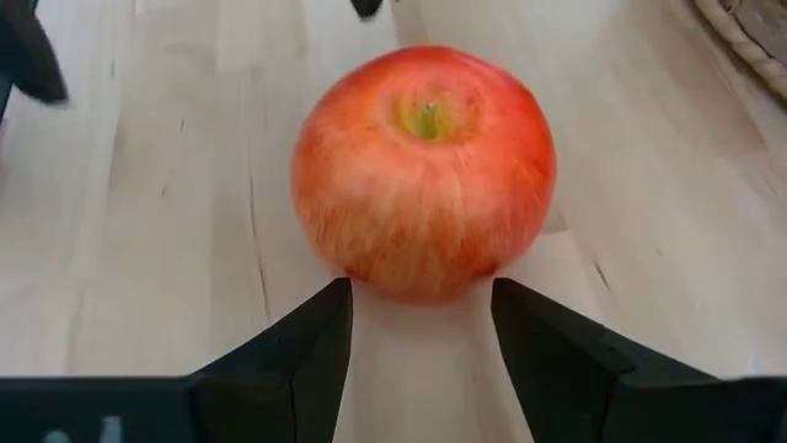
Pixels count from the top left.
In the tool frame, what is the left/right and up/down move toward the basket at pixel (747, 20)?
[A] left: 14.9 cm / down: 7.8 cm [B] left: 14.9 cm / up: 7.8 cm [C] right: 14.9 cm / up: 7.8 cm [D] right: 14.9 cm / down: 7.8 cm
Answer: [C]
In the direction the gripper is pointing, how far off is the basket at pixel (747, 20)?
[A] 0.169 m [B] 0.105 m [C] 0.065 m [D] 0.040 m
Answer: [B]
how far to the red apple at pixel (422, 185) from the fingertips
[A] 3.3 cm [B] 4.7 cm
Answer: [A]
